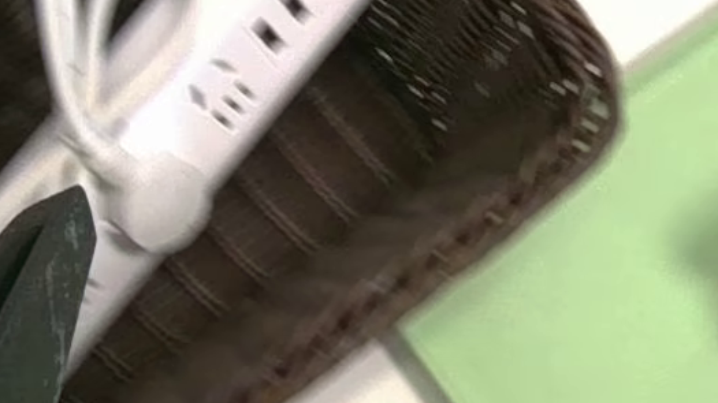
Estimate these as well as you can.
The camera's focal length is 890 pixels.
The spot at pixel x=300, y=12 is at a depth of 0.314 m.
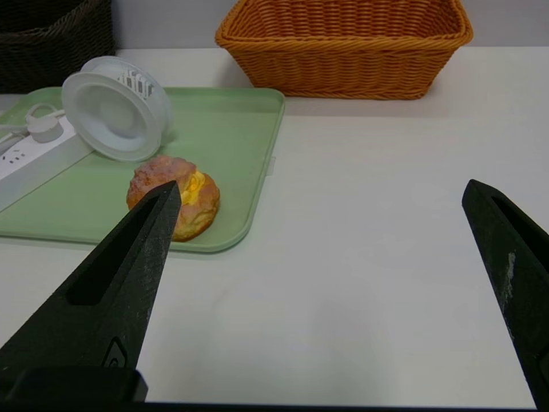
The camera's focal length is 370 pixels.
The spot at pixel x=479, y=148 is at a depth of 0.384 m.
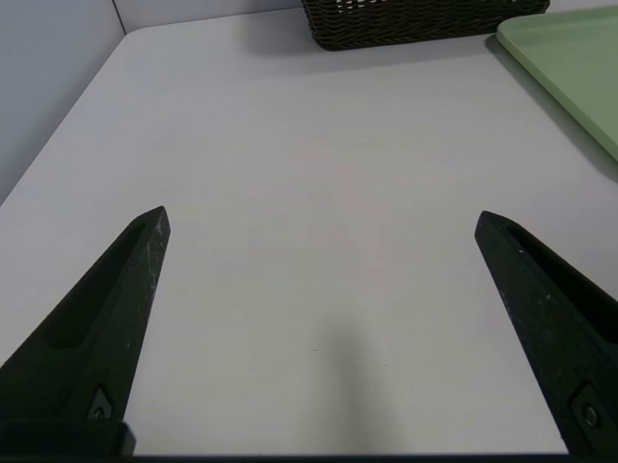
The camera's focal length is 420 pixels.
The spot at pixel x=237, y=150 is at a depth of 0.322 m.
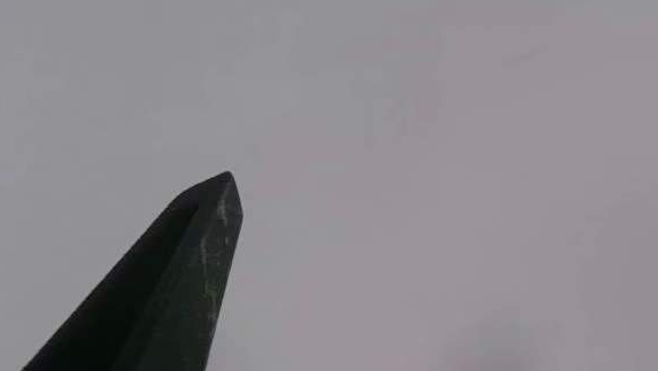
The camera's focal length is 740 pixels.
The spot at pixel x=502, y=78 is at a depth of 0.298 m.
